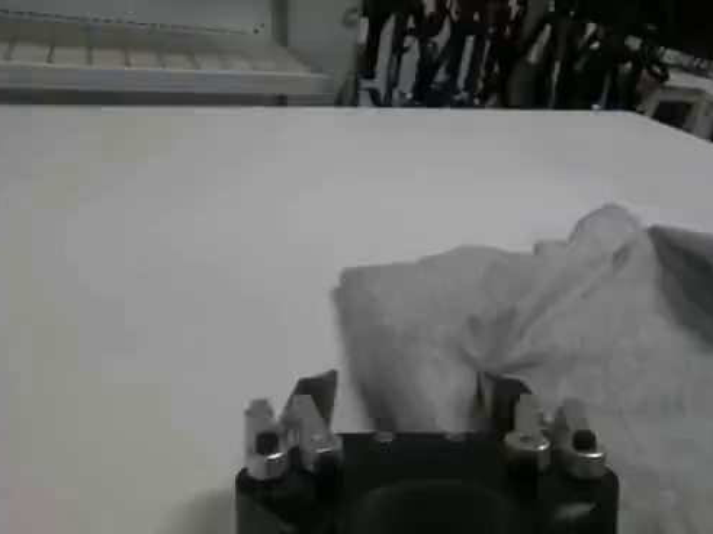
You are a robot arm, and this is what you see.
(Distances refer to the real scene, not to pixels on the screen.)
The vector from pixel x=302, y=257 to pixel x=304, y=199 has a length of 77 mm.
The estimated distance from pixel x=267, y=260 to pixel x=275, y=292 is 31 mm.
By my estimate, pixel x=257, y=228 is 328 mm from the camera.
The z-distance from the camera to pixel x=304, y=199 is 368 mm.
The camera is separated from pixel x=401, y=206 by 378 mm.
The estimated depth of pixel x=286, y=232 from the camera is 328 mm.
The distance from pixel x=257, y=228 to pixel x=401, y=206 is 115 mm.
The camera is separated from pixel x=267, y=260 by 299 mm.
